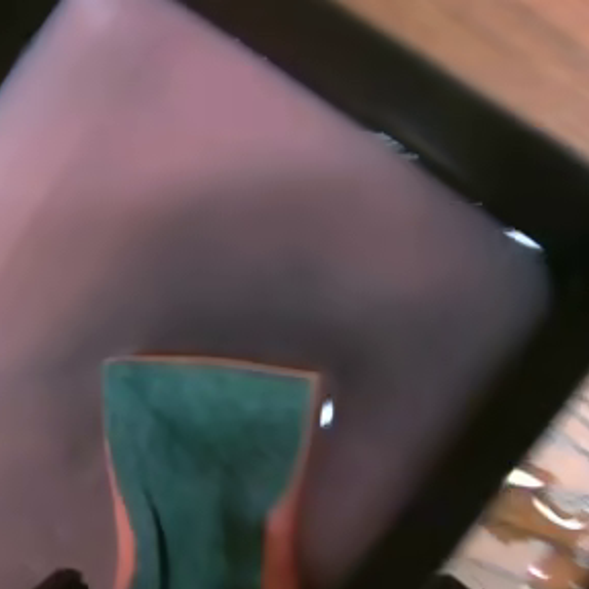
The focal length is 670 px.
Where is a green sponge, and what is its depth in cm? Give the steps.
Position in the image: (202, 512)
Opposite edges: (120, 541), (292, 554)
Apparent span = √((292 - 120)² + (554 - 541)²) = 172 px
Actual span ≈ 4.5 cm
Distance from the camera = focal length × actual span / apparent span = 670 × 4.5 / 172 = 17.5 cm
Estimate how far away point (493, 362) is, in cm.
18.6
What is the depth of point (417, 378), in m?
0.188
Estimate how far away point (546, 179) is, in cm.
15.9
